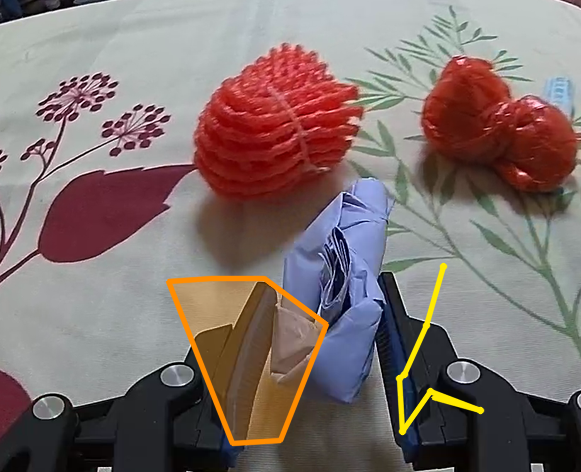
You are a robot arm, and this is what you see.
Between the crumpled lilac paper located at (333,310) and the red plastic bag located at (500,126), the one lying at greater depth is the red plastic bag.
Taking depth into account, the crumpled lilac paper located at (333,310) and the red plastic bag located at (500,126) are 0.12 m apart.
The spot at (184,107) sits 0.23 m from the camera.
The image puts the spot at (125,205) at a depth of 0.18 m.
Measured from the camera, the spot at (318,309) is 0.11 m away.
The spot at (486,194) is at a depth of 0.18 m.
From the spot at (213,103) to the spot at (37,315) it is 0.11 m.
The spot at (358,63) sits 0.25 m from the camera.
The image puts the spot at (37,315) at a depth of 0.15 m.
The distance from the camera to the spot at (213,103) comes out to 0.15 m.
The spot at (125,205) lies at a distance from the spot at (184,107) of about 0.07 m.
